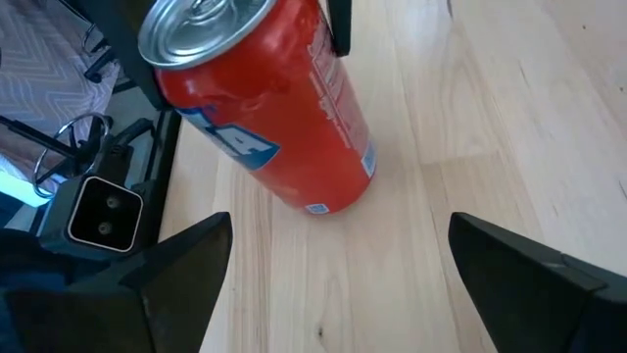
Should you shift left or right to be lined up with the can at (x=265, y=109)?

left

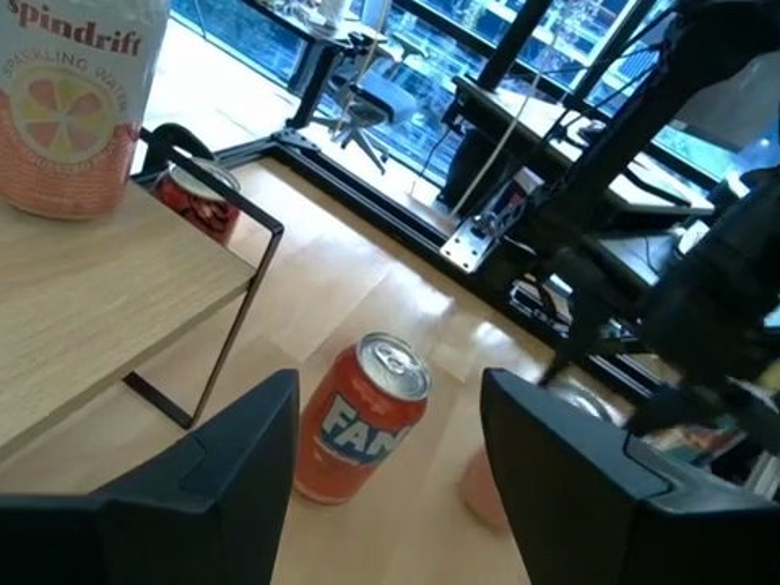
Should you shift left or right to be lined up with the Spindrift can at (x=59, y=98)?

left

